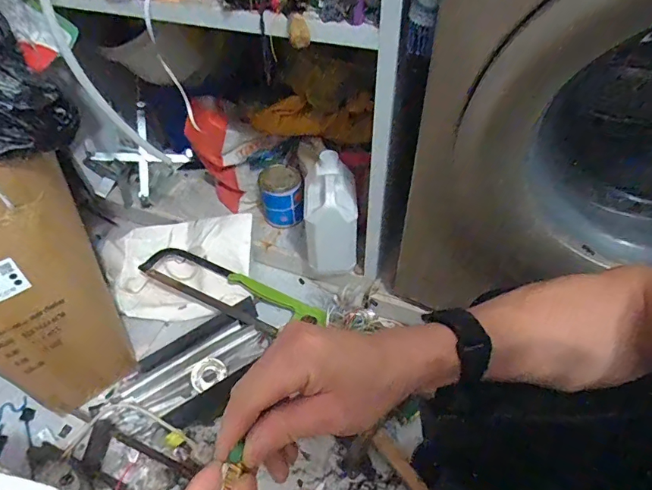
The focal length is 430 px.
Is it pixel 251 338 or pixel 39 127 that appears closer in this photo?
pixel 39 127

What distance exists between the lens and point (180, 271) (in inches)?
39.64

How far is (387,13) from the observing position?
0.540 metres

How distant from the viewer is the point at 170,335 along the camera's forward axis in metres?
0.954

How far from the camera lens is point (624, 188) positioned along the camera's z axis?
60.3cm

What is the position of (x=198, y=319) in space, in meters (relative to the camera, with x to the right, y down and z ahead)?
(-0.289, 0.169, 0.962)

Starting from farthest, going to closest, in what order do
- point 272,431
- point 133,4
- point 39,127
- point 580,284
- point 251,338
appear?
point 251,338 → point 133,4 → point 39,127 → point 580,284 → point 272,431

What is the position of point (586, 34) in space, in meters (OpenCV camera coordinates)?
(0.267, -0.216, 0.450)

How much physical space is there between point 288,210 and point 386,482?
1.947 feet

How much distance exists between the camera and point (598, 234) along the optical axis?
60.6cm

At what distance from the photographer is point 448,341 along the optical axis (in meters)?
0.317

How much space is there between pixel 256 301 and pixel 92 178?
568mm

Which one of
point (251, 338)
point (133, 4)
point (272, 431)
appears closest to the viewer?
point (272, 431)

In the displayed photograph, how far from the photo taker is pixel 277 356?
25.7 centimetres

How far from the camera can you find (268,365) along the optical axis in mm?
255

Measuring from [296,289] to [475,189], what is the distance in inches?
20.05

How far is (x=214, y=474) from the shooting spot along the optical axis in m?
0.246

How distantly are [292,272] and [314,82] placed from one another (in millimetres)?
435

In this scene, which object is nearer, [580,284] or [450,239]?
[580,284]

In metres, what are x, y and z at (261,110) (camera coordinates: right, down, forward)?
(-0.150, -0.314, 1.004)

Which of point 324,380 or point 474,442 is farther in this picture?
point 474,442

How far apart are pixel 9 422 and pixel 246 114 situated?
820 mm

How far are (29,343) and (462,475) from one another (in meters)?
0.756
